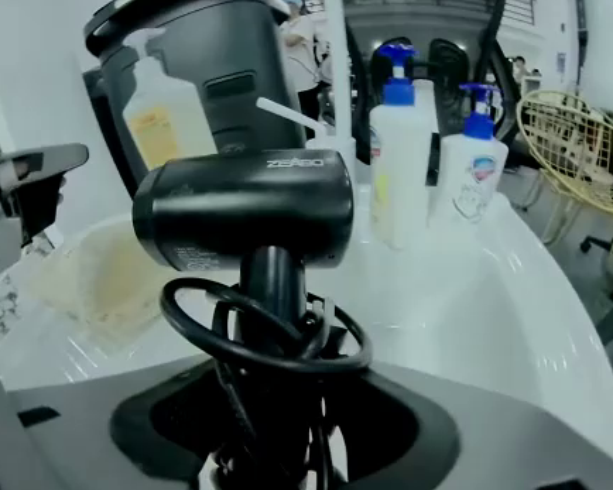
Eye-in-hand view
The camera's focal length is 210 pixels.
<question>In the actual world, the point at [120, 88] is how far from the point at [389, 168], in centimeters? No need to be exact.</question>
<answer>70</answer>
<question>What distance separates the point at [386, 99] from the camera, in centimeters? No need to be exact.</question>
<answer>18</answer>
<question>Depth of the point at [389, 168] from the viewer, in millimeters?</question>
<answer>194</answer>
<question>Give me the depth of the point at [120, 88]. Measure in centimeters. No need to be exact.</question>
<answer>38</answer>
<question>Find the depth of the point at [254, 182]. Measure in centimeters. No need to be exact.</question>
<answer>10</answer>
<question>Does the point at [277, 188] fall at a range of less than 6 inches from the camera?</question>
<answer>Yes</answer>
